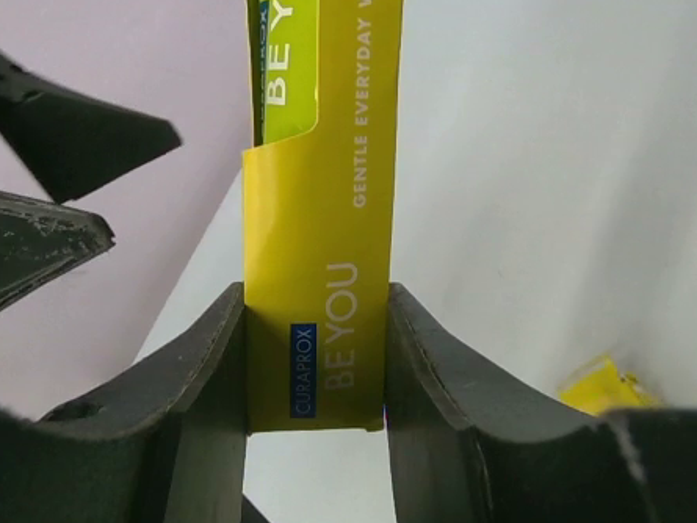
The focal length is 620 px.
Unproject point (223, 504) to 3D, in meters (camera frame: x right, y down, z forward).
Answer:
(-0.021, 0.040, 0.103)

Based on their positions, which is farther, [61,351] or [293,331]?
[61,351]

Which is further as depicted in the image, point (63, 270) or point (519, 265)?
point (519, 265)

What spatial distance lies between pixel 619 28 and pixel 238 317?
487 mm

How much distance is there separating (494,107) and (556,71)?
0.062 metres

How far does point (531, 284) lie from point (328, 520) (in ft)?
0.773

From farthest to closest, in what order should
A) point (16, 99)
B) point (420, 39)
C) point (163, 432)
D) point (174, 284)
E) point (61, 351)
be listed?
point (174, 284) > point (61, 351) > point (420, 39) > point (16, 99) > point (163, 432)

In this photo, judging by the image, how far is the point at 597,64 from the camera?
0.490 metres

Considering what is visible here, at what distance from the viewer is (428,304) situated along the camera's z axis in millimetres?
505

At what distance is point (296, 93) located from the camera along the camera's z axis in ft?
0.373

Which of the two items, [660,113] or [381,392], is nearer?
[381,392]

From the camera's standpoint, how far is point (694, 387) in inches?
13.41

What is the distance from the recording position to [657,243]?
0.390m

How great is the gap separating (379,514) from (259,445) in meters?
0.166

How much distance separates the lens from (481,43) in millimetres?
613

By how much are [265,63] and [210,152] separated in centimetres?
78.9

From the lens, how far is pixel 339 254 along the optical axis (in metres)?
0.119

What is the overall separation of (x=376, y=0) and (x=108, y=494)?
91 mm

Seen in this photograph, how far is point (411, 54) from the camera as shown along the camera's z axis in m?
0.701

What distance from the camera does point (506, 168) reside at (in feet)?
1.678

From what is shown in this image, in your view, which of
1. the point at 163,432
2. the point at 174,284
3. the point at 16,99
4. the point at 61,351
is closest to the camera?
the point at 163,432

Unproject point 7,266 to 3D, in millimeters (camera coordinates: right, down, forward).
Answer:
(-112, 2, 196)

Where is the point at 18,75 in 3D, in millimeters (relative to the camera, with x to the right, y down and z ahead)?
(-151, -85, 267)
